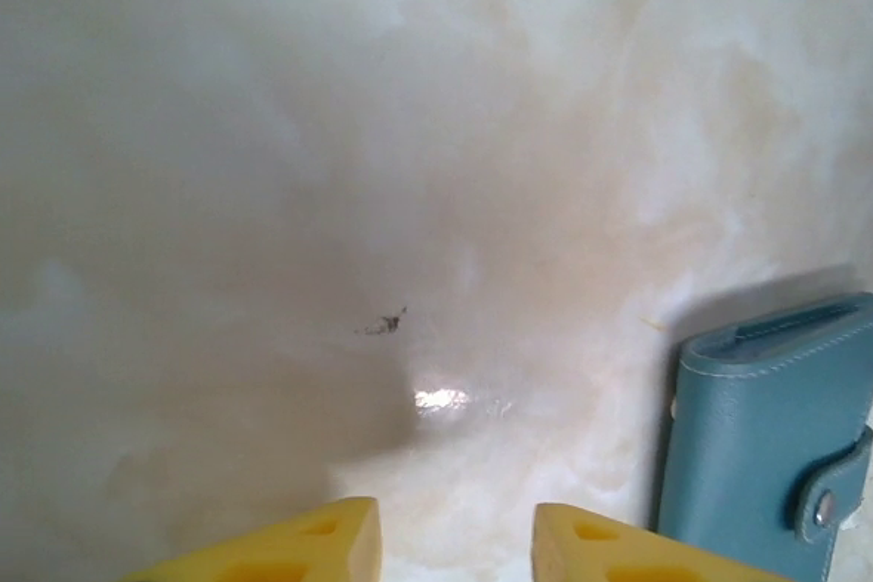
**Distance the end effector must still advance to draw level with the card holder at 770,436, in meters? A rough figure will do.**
0.04

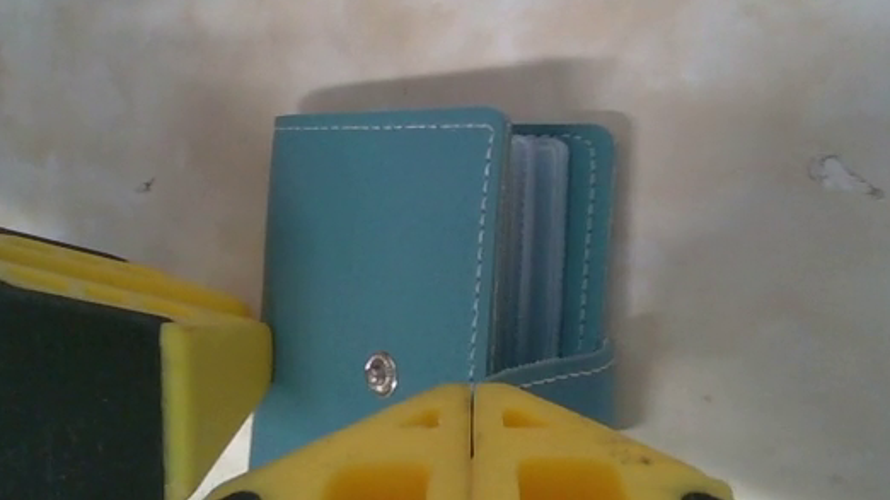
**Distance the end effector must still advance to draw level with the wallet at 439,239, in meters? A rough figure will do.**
0.04

